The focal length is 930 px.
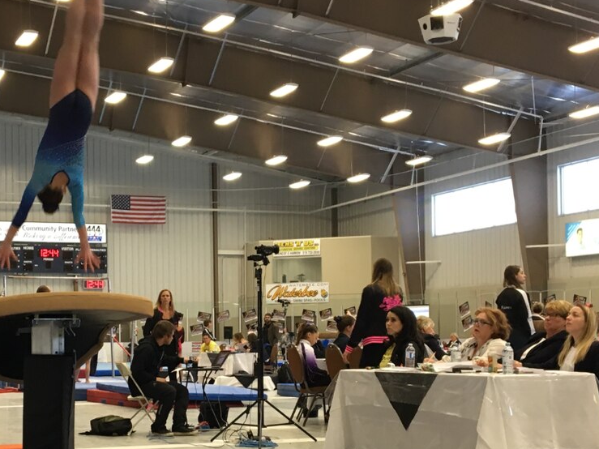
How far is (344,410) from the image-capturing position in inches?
251

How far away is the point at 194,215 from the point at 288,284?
3.73 m

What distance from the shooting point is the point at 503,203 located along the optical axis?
23.2 meters

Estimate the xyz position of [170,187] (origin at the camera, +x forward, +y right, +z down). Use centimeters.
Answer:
(2707, -377, -108)

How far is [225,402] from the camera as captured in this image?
10.2 m

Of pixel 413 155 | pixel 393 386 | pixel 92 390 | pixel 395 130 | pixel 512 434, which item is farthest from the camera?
pixel 413 155

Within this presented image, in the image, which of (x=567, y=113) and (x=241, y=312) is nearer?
(x=567, y=113)

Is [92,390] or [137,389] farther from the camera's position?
[92,390]

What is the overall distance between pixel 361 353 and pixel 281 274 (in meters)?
19.8

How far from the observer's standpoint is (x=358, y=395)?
630cm

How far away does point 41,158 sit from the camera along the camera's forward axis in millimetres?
4932

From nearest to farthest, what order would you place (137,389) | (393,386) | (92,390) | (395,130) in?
(393,386) → (137,389) → (92,390) → (395,130)

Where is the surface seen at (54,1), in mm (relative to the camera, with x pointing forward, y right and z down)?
(15661, -4186, -3823)

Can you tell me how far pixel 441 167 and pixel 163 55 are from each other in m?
10.4

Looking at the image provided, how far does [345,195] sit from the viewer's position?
29.2 m

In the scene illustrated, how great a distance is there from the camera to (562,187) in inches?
856

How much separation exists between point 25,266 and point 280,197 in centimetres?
873

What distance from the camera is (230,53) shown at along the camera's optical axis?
18.0 metres

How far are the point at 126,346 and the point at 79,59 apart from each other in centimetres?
1790

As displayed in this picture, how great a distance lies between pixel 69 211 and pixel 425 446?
56.2 ft

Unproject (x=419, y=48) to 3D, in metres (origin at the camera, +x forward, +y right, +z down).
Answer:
(17.92, 2.29, -3.37)

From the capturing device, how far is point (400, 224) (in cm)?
2548

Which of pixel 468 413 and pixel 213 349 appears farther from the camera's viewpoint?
pixel 213 349
